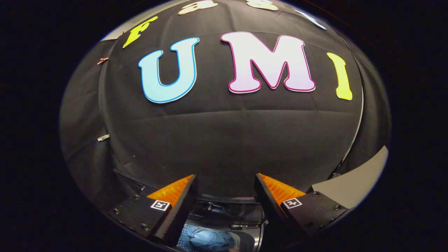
In this image, the depth of the black cloth wall at pixel (224, 140) is roughly 0.448 m.
Comparing pixel (226, 69) and pixel (179, 198), the more distant object is pixel (226, 69).
Measured from the camera, pixel (237, 163) is 0.480 m away.
The depth gap between pixel (277, 199) and the farther pixel (207, 67) is 0.275 m.
The black cloth wall at pixel (224, 140) lies at a distance from pixel (277, 199) of about 0.376 m.
The photo places pixel (208, 135) at a depth of 0.446 m.
